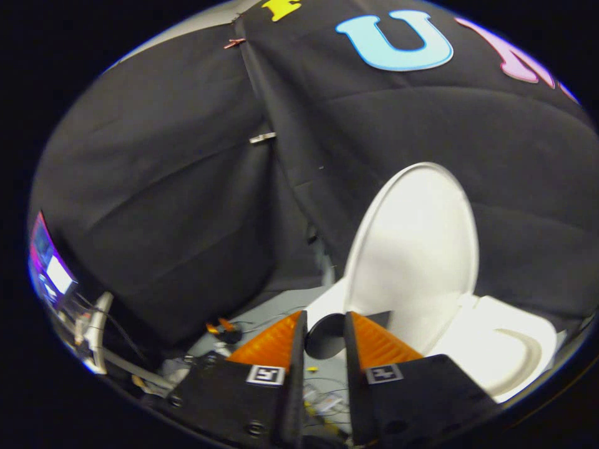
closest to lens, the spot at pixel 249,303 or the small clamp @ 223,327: the small clamp @ 223,327
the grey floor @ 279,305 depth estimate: 114 cm
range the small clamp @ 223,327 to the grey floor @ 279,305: 38 cm
